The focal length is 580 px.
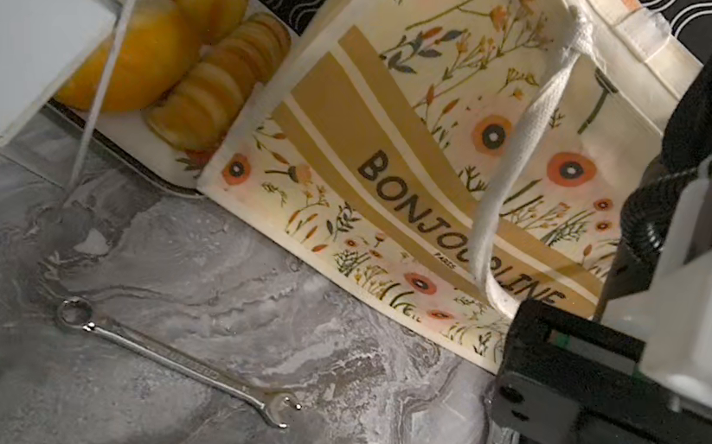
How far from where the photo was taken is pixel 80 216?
1.465 ft

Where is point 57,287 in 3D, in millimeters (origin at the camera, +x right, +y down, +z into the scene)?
(-195, 43, 413)

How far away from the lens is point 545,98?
1.024 feet

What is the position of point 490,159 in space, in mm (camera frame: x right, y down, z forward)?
(90, -38, 378)

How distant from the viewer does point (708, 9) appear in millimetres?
495

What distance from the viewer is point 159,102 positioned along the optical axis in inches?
20.38

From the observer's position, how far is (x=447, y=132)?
388 millimetres

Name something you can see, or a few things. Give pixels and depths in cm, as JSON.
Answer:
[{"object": "wrench", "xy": [176, 361], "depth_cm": 42.6}, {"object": "cream cloth tote", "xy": [418, 136], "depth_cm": 39.8}]

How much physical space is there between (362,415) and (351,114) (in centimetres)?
23.3

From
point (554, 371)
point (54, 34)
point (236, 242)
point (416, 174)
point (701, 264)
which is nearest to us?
point (701, 264)

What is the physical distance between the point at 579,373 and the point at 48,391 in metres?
0.341

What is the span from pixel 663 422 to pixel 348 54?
0.311 m

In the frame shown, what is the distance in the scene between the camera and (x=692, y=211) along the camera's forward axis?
103 mm

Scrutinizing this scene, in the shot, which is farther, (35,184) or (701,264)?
(35,184)

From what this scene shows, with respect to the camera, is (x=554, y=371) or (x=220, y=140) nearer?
(x=554, y=371)

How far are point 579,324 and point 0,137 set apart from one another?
0.248 m

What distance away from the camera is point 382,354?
526 mm

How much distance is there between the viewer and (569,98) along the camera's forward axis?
31.9 cm
